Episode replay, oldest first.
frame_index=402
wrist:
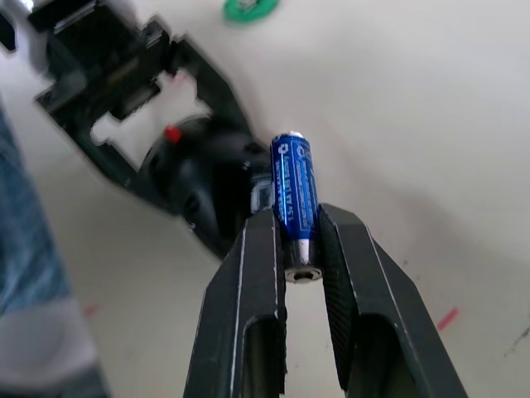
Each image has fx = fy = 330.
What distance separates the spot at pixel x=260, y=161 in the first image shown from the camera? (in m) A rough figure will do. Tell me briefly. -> That's 0.16 metres.
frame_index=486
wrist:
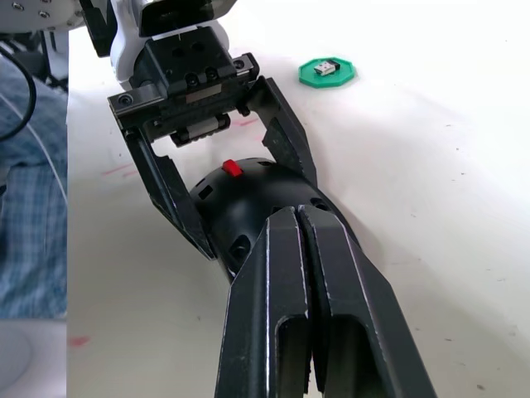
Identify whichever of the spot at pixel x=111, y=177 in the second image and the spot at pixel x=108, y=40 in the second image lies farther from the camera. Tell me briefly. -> The spot at pixel x=111, y=177 in the second image, by depth.
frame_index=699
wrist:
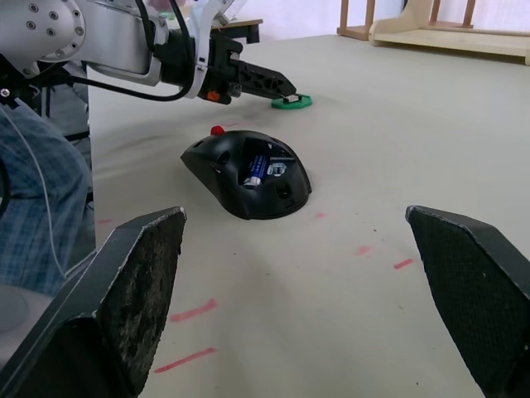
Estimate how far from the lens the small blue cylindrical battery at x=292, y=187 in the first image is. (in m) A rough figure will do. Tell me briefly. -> It's roughly 0.10 metres from the lens.
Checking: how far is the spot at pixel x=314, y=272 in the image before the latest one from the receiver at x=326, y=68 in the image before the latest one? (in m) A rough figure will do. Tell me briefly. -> Around 0.24 metres, point to point.
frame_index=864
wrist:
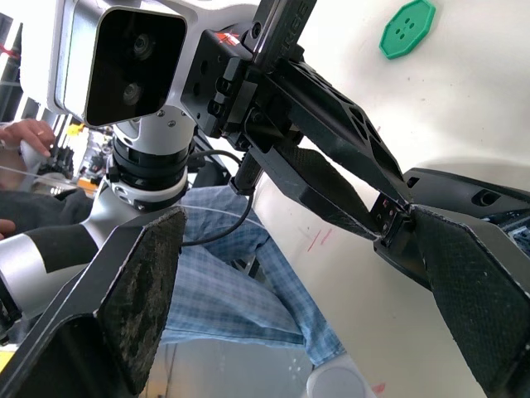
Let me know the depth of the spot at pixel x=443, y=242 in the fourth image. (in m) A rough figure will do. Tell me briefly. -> Somewhere near 0.08 metres.
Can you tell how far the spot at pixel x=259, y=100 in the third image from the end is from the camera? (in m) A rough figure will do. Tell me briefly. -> It's about 0.19 metres away.
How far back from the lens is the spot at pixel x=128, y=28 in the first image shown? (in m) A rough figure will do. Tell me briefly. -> Around 0.17 metres.
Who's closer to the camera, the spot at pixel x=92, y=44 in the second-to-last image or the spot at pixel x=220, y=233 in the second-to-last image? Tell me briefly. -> The spot at pixel x=220, y=233 in the second-to-last image is the nearer one.
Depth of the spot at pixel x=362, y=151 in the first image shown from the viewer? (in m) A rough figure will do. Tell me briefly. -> The spot at pixel x=362, y=151 in the first image shown sits about 0.18 metres away.
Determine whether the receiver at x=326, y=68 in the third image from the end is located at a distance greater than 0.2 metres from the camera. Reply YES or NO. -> YES
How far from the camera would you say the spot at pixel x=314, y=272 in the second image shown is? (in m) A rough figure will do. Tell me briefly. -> Somewhere near 0.07 metres.
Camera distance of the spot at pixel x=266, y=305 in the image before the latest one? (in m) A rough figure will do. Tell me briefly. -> That's 0.14 metres.
